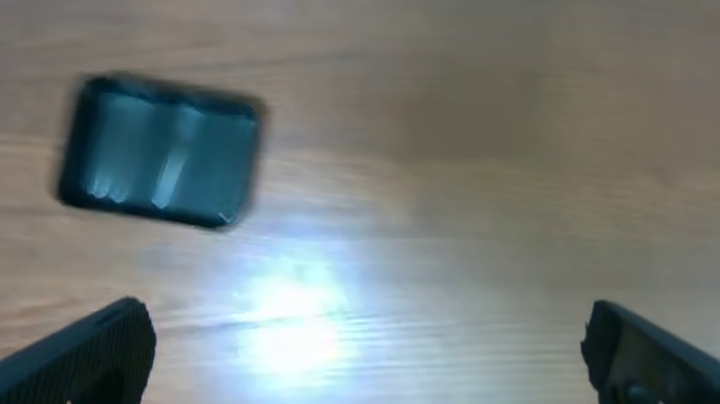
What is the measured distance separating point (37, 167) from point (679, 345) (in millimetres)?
569

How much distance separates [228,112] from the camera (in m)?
0.48

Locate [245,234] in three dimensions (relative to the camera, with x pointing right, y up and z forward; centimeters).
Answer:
(-12.2, -3.4, 47.8)

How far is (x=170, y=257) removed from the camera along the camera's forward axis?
475mm

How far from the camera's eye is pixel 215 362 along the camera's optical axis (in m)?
0.47

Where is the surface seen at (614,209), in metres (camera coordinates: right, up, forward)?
(0.285, -0.008, 0.492)

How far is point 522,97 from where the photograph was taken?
1.631 feet

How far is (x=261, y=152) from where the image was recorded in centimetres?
48.4

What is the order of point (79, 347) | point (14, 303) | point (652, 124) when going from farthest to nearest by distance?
point (652, 124), point (14, 303), point (79, 347)

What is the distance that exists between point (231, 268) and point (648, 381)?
44.4 cm

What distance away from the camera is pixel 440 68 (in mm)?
496

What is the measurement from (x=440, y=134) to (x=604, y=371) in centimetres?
42.0

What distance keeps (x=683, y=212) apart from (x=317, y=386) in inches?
17.70

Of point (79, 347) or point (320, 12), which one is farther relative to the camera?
point (320, 12)

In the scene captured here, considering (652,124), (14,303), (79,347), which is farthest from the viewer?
(652,124)

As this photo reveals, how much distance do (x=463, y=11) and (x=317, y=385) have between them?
1.452 feet

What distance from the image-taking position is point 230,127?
482 millimetres

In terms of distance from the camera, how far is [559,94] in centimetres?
49.9

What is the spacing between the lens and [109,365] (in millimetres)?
88

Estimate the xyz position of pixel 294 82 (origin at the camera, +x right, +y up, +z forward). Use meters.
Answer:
(-0.072, 0.132, 0.491)

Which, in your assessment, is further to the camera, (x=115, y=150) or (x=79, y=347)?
(x=115, y=150)

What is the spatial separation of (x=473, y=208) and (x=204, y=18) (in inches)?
14.36

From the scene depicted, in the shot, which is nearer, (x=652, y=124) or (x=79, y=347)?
(x=79, y=347)
